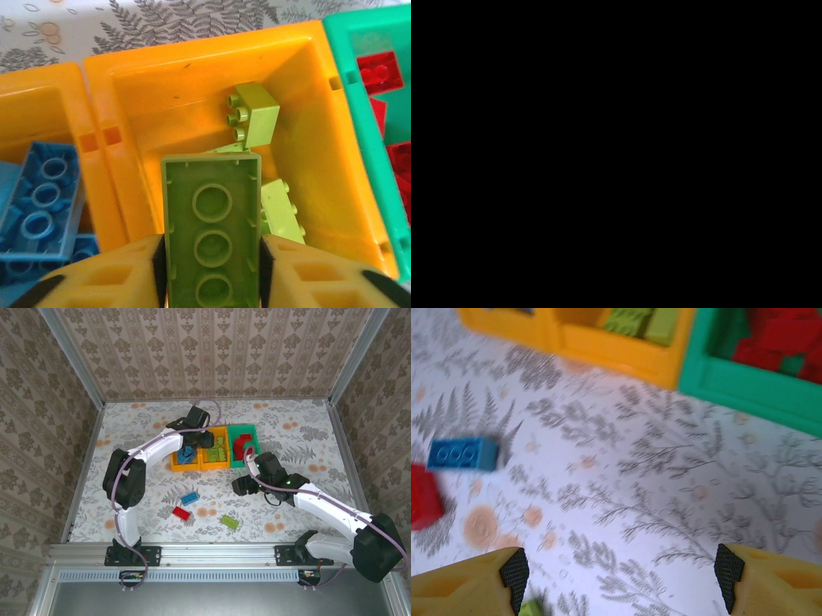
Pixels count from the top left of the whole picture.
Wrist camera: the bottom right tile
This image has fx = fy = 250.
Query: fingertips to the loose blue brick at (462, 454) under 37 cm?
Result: yes
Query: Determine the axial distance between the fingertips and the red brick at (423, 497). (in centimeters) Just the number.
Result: 13.7
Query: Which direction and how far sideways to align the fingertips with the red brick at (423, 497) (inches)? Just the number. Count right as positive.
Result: -7.5
